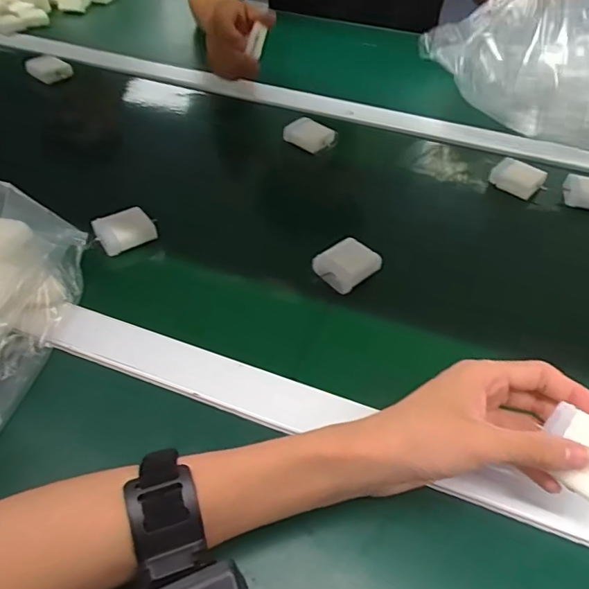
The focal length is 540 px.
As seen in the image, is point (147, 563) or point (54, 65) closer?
point (147, 563)

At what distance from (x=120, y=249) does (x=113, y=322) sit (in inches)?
2.66

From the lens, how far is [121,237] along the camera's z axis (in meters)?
0.489

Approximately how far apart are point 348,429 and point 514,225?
0.956 metres

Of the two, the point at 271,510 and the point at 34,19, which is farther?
the point at 34,19

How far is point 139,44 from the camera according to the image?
995mm

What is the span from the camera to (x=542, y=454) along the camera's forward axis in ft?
0.987

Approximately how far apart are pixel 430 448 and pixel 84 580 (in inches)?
7.73

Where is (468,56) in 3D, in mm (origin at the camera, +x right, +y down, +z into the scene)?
(214, -292, 659)

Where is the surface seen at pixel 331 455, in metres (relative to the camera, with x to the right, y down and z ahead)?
(0.020, 0.089, 0.296)

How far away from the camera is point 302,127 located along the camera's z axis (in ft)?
2.007

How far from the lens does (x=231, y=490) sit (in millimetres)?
287

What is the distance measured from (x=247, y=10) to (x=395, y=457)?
1.908 feet

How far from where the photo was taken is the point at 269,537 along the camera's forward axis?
0.311 m

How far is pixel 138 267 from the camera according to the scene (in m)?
0.542

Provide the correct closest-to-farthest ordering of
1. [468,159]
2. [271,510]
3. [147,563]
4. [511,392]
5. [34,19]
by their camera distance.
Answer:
1. [147,563]
2. [271,510]
3. [511,392]
4. [468,159]
5. [34,19]

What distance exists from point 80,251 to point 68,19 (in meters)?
0.587

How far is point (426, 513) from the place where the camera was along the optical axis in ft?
1.079

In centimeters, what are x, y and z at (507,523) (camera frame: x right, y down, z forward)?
(12.9, 13.9, 32.7)

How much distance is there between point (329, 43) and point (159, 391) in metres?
0.684

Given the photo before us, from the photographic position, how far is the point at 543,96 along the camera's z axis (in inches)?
24.43

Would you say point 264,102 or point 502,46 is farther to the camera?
point 264,102

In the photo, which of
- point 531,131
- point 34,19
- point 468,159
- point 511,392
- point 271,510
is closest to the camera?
point 271,510
